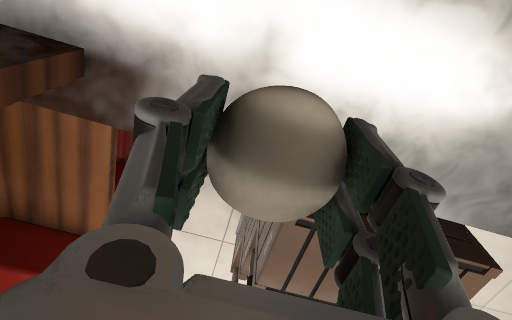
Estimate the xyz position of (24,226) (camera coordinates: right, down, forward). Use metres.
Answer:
(-0.481, 0.138, 0.602)

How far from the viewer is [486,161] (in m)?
0.406

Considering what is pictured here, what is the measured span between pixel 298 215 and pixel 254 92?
5.1 cm

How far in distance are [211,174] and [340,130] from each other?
0.174 feet

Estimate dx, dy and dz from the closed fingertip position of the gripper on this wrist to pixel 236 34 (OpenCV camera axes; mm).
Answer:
(-31, -151, 218)

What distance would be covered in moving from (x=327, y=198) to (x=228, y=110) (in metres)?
0.053

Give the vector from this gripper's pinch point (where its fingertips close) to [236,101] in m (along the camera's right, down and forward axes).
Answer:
(-0.015, -0.024, -0.013)

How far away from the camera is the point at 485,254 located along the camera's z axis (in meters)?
0.665

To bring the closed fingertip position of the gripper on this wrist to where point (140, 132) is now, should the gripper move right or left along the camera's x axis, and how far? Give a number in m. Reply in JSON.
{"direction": "left", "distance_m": 0.040}

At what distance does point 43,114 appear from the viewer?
0.500 metres

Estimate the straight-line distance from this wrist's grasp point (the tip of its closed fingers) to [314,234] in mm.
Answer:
525

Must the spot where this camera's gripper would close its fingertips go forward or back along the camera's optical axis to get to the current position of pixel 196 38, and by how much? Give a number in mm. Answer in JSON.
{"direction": "forward", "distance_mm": 222}

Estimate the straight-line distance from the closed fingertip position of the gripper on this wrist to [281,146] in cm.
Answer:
2.9

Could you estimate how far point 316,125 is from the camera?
10.4cm

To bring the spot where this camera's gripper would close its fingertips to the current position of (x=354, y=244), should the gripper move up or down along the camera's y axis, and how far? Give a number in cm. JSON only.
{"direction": "down", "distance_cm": 3.0}

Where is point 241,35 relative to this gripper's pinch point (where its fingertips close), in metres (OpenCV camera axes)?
(-0.025, -0.150, 0.218)

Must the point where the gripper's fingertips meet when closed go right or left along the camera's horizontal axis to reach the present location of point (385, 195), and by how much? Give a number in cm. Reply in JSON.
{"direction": "right", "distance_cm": 3.4}

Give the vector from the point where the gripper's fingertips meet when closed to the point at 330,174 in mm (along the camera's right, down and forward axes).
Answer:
(20, 4, -20)

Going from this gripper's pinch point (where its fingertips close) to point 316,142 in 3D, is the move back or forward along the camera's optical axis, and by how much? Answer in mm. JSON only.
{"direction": "back", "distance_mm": 26}

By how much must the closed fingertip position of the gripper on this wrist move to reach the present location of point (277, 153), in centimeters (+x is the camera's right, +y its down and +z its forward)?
(0.0, -0.3, -2.8)
